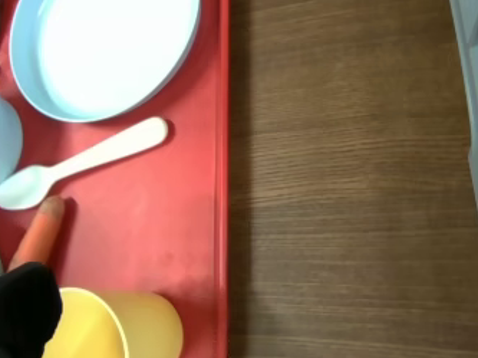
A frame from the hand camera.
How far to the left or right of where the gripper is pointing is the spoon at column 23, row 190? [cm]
20.3 cm to the left
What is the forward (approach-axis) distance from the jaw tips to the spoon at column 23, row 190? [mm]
243 mm
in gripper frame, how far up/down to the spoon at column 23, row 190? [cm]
13.8 cm down
